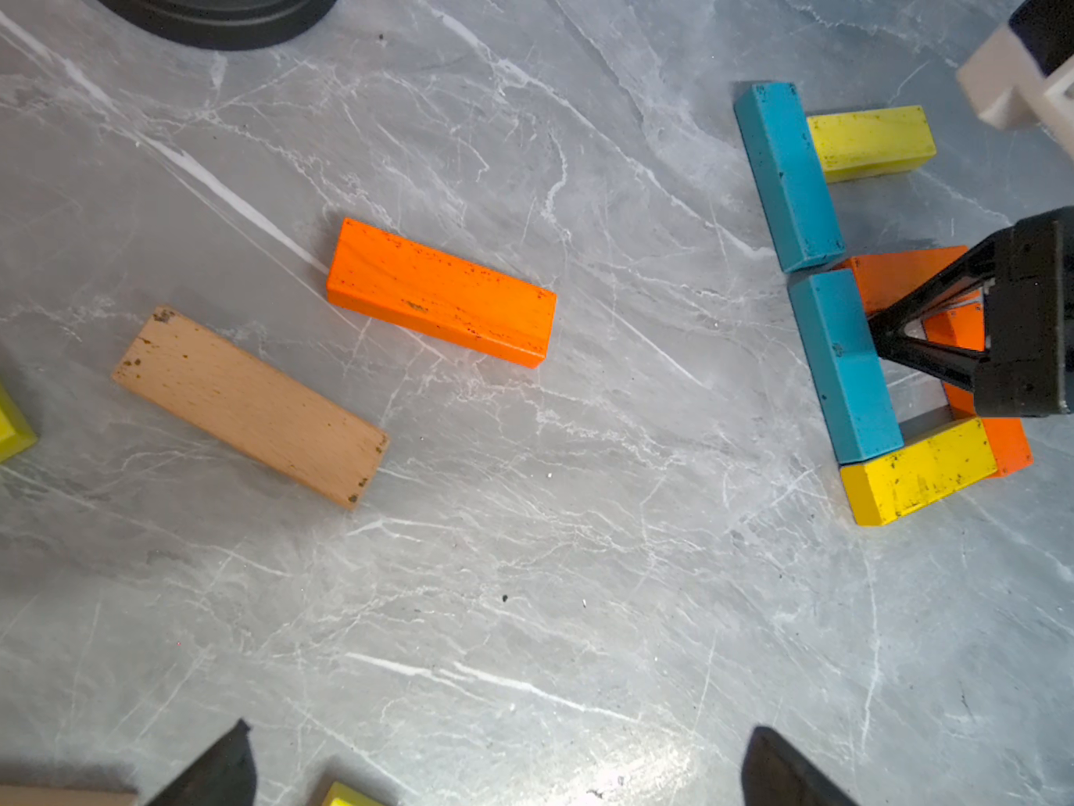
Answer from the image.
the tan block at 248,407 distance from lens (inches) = 7.1
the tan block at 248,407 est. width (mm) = 29
